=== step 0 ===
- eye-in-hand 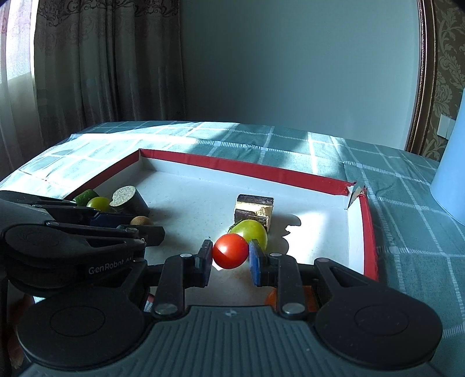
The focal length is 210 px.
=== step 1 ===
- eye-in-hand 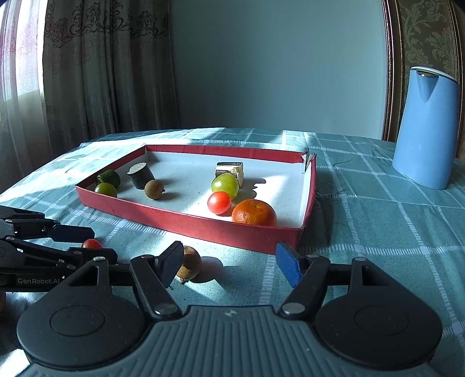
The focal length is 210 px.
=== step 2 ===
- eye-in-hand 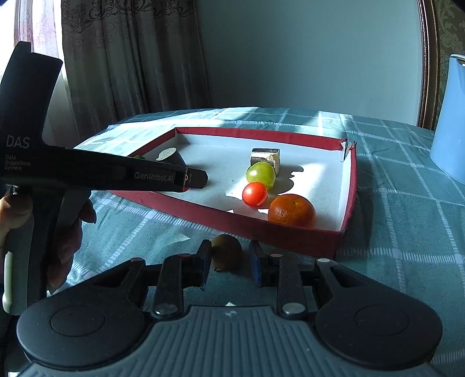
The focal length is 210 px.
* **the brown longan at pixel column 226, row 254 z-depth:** 5.4 inches.
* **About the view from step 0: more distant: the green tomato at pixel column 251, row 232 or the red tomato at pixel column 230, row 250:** The green tomato.
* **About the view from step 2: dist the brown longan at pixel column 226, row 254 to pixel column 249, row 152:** 9.2 inches.
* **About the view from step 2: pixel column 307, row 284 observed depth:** 3.3 inches.
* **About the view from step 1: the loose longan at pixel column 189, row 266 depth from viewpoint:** 6.5 inches.
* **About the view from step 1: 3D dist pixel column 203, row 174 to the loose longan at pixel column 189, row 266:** 8.0 inches.
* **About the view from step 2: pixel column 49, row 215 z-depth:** 3.7 inches.
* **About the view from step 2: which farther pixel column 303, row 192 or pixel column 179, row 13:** Pixel column 179, row 13.
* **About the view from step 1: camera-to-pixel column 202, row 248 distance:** 8.2 inches.
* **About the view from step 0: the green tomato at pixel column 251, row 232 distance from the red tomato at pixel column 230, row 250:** 1.8 inches.
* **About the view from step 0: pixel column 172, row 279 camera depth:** 2.9 inches.
